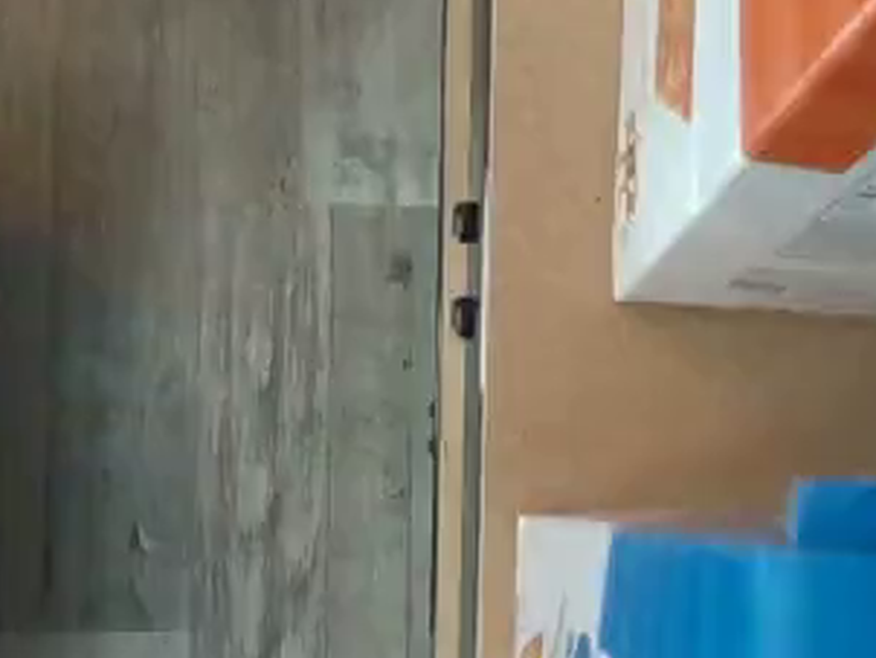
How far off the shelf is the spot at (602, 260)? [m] 0.000 meters
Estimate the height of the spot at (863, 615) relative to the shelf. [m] 0.213 meters
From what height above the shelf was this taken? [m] 0.317 meters
